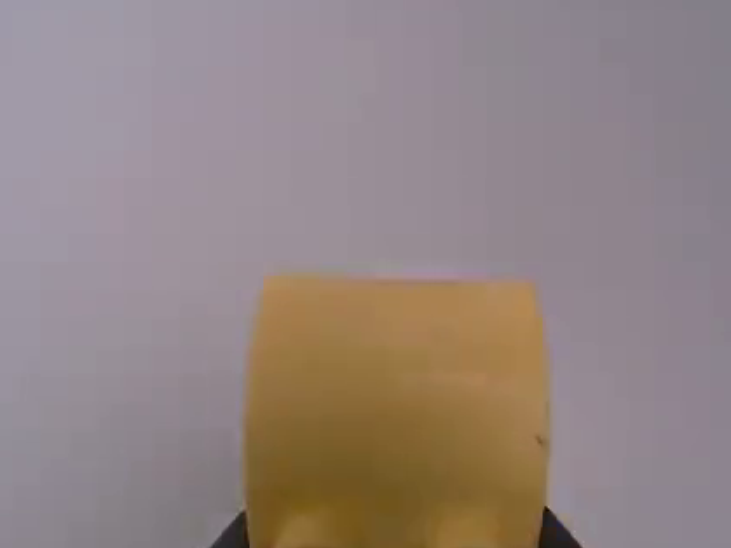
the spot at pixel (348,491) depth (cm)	7.5
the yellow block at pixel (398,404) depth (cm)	7.5
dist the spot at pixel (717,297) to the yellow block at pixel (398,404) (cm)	19.4
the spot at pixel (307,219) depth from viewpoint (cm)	22.8
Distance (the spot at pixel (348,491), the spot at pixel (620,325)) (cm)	17.4
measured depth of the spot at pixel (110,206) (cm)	22.5
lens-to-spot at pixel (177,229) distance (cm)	22.5
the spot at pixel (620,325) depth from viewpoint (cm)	22.5
